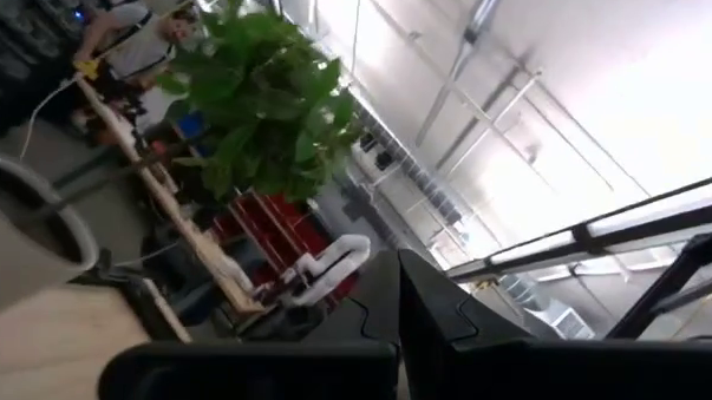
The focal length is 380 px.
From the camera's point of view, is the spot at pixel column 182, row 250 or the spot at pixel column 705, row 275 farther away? spot at pixel column 182, row 250
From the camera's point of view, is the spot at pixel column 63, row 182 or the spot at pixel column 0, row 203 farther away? spot at pixel column 63, row 182
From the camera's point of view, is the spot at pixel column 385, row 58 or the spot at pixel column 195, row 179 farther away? spot at pixel column 385, row 58
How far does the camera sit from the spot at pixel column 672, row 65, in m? 1.98
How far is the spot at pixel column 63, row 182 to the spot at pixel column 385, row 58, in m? 3.03
